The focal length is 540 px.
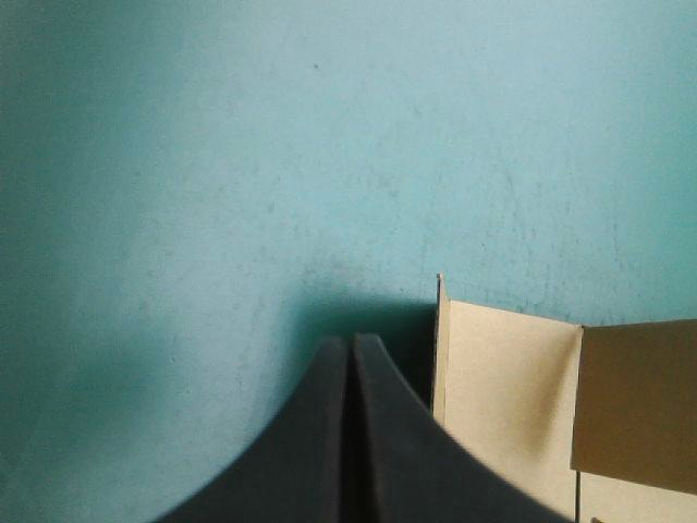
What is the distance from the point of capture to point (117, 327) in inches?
8.83

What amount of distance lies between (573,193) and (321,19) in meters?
0.206

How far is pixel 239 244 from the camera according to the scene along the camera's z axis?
0.835ft

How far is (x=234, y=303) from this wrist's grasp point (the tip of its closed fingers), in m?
0.139

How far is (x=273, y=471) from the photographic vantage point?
7.0 centimetres

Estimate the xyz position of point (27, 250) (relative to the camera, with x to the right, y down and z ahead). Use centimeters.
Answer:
(-12.4, 0.6, 21.4)

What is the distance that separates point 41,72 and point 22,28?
0.019 m

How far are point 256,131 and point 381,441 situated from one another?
21.3cm

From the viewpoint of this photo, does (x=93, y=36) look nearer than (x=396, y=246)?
Yes

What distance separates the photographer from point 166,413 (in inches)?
8.98

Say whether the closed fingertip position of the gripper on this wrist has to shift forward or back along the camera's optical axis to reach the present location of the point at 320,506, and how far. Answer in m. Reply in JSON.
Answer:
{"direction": "back", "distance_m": 0.059}

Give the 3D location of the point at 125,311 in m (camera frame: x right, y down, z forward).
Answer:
(-0.091, 0.032, 0.227)

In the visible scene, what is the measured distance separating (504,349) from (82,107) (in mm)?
245

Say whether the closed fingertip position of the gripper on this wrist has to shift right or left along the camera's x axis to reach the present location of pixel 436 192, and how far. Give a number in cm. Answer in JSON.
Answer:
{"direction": "right", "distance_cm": 5.2}

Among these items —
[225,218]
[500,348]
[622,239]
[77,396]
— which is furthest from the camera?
[622,239]

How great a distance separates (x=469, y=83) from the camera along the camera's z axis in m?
0.342

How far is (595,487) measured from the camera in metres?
0.320

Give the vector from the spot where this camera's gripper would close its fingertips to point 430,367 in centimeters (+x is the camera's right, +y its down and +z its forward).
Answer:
(4.6, 4.1, 17.4)

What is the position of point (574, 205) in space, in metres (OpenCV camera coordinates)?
(0.157, -0.020, 0.370)

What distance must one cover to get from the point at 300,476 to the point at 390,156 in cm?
25.0

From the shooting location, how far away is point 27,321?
0.689 feet

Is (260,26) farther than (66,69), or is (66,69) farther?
(260,26)

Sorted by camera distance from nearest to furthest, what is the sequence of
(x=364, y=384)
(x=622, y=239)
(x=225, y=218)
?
(x=364, y=384) < (x=225, y=218) < (x=622, y=239)

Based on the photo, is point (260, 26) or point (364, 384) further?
point (260, 26)

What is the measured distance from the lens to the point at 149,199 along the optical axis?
0.238 meters

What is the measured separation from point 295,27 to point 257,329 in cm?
15.9

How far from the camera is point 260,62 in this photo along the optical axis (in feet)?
0.901
